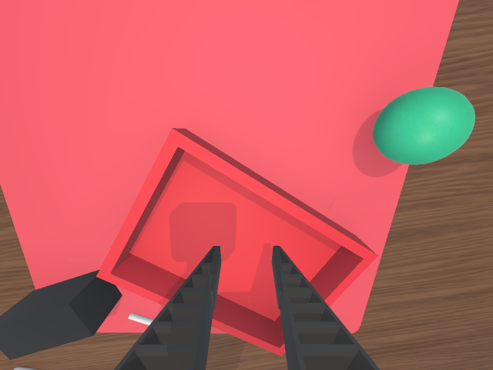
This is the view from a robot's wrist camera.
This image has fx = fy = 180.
the block left/right of gripper: Left.
the ball left/right of gripper: Right.
the point at (192, 125) left/right of gripper: Left.
the point at (282, 149) left/right of gripper: Right.
the point at (338, 52) left/right of gripper: Right.
shift to point the gripper at the tray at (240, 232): Left: 4 mm, then up: 3 mm.
